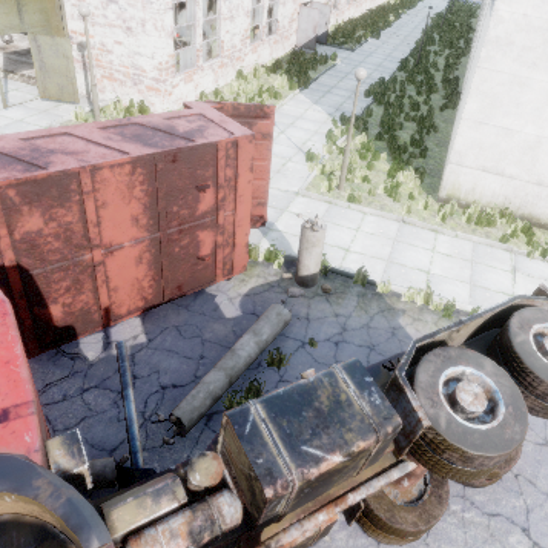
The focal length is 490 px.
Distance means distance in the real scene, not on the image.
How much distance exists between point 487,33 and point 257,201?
701 centimetres

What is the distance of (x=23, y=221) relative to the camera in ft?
23.8

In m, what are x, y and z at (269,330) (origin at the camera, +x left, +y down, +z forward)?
(0.03, 0.99, 8.86)

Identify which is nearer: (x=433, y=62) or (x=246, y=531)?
(x=246, y=531)

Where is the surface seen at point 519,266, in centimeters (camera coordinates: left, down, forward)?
(-621, -20, 1164)

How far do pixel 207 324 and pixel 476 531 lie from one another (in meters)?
5.53

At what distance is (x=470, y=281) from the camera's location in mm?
11060

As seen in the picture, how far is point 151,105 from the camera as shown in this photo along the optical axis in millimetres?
17444

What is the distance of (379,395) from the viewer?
450 centimetres

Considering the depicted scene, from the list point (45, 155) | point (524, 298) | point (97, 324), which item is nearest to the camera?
point (524, 298)

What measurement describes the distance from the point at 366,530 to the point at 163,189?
5883mm

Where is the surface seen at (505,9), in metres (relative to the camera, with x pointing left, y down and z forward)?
(-5.54, -6.31, 10.84)

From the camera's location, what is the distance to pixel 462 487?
7022mm

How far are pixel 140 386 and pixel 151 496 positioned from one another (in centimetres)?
412

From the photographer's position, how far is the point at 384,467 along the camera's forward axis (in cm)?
564

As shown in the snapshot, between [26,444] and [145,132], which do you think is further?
[145,132]

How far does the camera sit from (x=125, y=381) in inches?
235

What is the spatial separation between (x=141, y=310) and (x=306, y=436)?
5948 mm

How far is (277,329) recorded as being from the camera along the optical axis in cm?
898

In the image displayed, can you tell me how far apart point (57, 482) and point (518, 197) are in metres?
13.1

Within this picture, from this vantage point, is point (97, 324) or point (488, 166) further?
point (488, 166)

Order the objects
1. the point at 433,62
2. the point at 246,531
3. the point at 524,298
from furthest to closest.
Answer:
1. the point at 433,62
2. the point at 524,298
3. the point at 246,531

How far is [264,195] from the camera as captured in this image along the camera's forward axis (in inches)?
453
